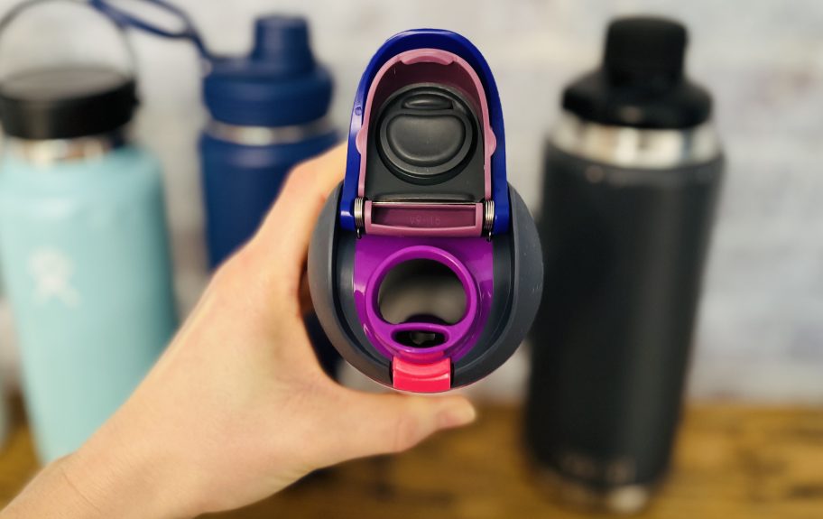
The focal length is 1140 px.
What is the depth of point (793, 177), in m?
0.66
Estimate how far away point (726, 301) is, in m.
0.69
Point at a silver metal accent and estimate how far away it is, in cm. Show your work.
Position in the image: (635, 144)
Opposite edges: (552, 137), (718, 150)
Size in the image = sqrt((718 - 552)^2 + (150 - 137)^2) = 167 px
Real size ≈ 8.1 cm
Distance = focal length * real size / size in the image = 1140 * 8.1 / 167 = 55.3 cm
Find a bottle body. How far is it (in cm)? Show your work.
Position in the image: (615, 318)
Opposite edges: (594, 499), (653, 136)
Size in the image = sqrt((653 - 594)^2 + (499 - 136)^2) = 368 px
Real size ≈ 18.8 cm
Distance = focal length * real size / size in the image = 1140 * 18.8 / 368 = 58.2 cm
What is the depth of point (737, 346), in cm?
70.2
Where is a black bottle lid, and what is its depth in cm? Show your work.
Position in the image: (641, 79)
Opposite edges: (563, 92), (684, 74)
Size in the image = sqrt((684 - 563)^2 + (92 - 74)^2) = 122 px
Real size ≈ 5.9 cm
Distance = focal length * real size / size in the image = 1140 * 5.9 / 122 = 55.1 cm
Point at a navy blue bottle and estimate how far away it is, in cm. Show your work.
Position in the image: (260, 128)
Opposite edges: (213, 265), (296, 18)
Size in the image = sqrt((296 - 213)^2 + (265 - 18)^2) = 261 px
Real size ≈ 13.3 cm
Distance = focal length * real size / size in the image = 1140 * 13.3 / 261 = 58.1 cm
